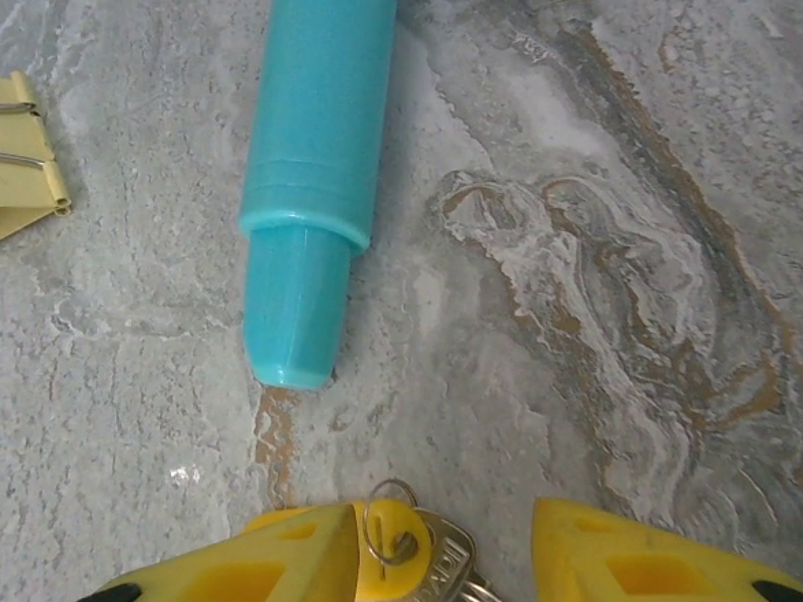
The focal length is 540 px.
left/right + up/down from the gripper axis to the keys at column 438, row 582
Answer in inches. left by 0.1 in; down by 1.4 in
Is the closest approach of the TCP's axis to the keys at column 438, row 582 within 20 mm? no
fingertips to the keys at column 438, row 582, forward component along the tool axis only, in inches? 0.7 in
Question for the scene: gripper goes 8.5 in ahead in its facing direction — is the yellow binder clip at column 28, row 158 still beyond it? no
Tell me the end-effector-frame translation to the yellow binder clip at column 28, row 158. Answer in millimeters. left by 123 mm; up by 50 mm; forward by 95 mm
